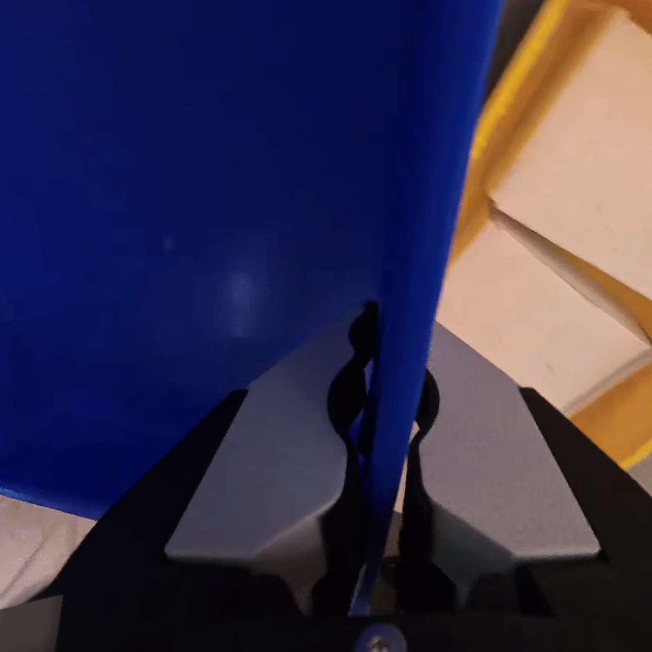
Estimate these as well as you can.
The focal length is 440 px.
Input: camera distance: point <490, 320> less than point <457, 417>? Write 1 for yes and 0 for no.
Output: 0
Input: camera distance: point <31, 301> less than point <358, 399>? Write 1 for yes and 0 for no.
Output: 0
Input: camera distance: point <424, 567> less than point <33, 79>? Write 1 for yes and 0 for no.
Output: 0
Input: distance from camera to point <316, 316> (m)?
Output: 0.181 metres
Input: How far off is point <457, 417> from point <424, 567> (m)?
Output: 0.297 metres
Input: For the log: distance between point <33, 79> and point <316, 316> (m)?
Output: 0.120 metres
